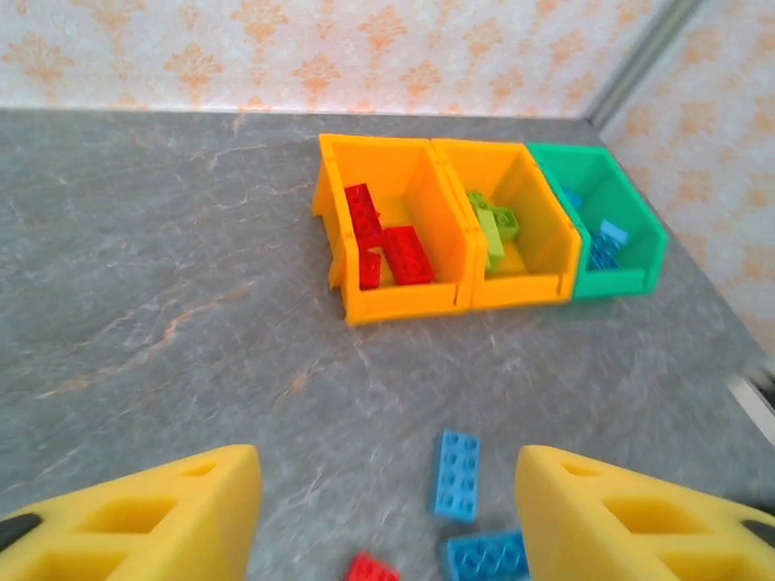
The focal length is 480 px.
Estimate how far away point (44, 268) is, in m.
0.390
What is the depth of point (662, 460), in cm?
44.9
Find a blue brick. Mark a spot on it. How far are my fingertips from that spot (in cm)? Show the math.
Where the fingertips would meet: at (387, 467), depth ≈ 9.4 cm
Blue brick: at (458, 476), depth ≈ 36.8 cm
Forward = object depth − fingertip depth = 36.8 − 9.4 = 27.4 cm
Right of the fingertips ≈ 5.8 cm
Down from the fingertips ≈ 10.8 cm
Distance = √(forward² + right² + down²) = √(27.4² + 5.8² + 10.8²) = 30.0 cm
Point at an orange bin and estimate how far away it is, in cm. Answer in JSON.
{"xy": [523, 288], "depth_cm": 46.7}
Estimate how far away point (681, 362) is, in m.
0.527
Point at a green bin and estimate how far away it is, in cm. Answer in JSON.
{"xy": [615, 276], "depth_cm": 50.9}
